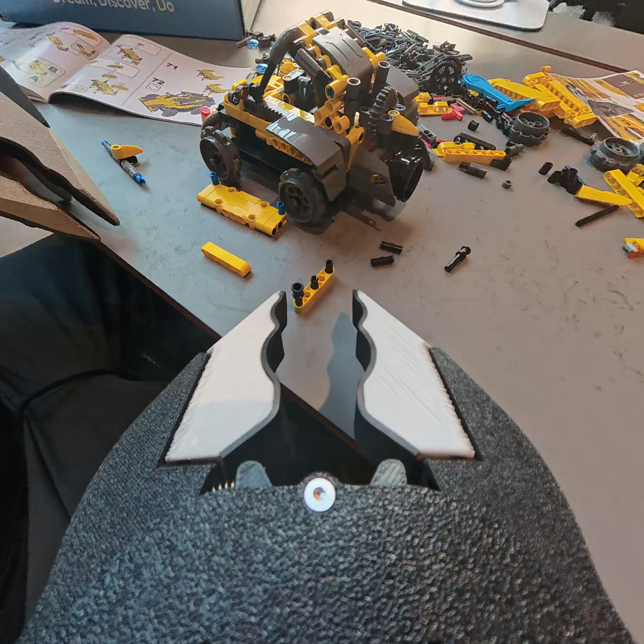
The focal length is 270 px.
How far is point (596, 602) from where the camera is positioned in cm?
4.3

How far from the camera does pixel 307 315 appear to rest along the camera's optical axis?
0.576 ft

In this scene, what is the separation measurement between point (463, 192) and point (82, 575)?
0.29 metres

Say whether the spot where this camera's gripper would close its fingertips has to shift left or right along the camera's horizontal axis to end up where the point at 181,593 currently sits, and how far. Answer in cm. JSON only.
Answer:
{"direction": "left", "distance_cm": 2.0}

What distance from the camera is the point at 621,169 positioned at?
0.25 meters

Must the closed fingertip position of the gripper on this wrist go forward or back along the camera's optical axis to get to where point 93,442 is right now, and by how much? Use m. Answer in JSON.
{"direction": "forward", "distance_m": 0.068}

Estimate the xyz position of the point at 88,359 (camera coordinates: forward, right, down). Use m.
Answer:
(0.290, -0.251, 0.041)

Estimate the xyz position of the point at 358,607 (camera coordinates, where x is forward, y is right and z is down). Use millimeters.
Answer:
(39, 5, 41)

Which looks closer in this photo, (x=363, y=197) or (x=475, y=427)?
(x=475, y=427)

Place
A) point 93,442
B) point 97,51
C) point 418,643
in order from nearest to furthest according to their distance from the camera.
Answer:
1. point 418,643
2. point 93,442
3. point 97,51

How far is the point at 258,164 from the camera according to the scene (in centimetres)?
21.6

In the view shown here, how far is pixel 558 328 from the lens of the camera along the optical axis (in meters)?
0.18

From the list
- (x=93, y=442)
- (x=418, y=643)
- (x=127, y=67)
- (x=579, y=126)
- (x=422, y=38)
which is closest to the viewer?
(x=418, y=643)

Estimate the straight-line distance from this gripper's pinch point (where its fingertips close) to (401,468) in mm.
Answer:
106

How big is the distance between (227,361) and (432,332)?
0.432 feet

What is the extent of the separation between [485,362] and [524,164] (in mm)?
220

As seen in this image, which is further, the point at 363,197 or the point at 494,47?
the point at 494,47

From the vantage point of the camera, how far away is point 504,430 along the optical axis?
68 mm

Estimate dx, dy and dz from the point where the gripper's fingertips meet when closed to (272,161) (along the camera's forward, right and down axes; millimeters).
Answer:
(57, -38, -111)

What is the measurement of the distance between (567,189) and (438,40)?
1.068ft

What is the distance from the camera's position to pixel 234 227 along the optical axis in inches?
8.24

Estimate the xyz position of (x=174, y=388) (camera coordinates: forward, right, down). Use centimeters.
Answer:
(7.9, -4.3, 2.0)

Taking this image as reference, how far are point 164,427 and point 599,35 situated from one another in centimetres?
74.4

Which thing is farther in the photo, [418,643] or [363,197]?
[363,197]

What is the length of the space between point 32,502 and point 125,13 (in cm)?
54.3

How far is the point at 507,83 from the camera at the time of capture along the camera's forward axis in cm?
30.9

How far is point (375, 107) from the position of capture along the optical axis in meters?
0.17
